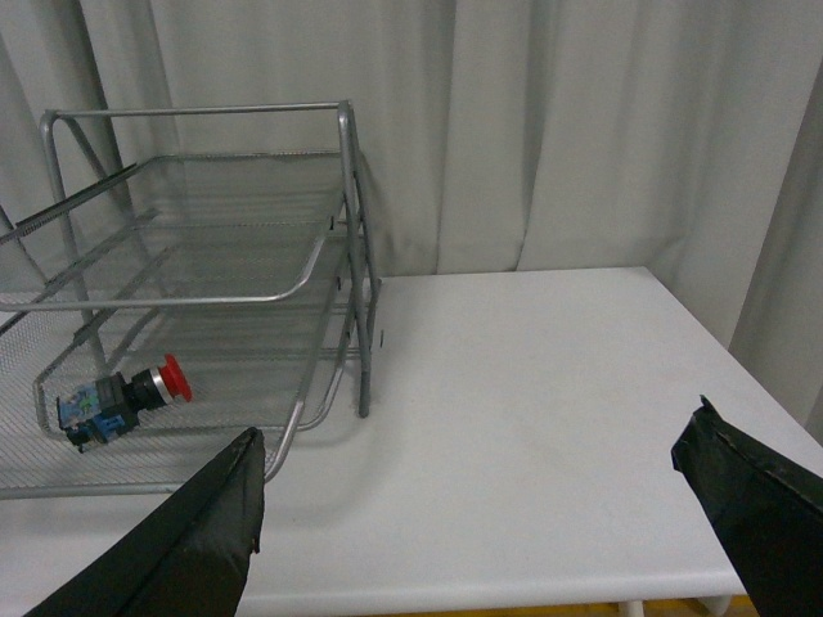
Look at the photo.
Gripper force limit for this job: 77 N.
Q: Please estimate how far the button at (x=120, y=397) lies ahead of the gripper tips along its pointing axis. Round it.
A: 20 cm
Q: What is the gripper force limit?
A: 77 N
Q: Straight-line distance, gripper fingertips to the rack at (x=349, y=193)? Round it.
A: 42 cm
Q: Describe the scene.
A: A silver wire mesh rack with tiers stands on the left of a white table, with a red-topped push button switch lying in it. Pale curtains hang behind the table. Two dark gripper fingers reach in from the lower edges of the view.
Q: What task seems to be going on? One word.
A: Picking
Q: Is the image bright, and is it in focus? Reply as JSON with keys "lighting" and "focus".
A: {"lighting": "somewhat dim and even", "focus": "mostly sharp"}
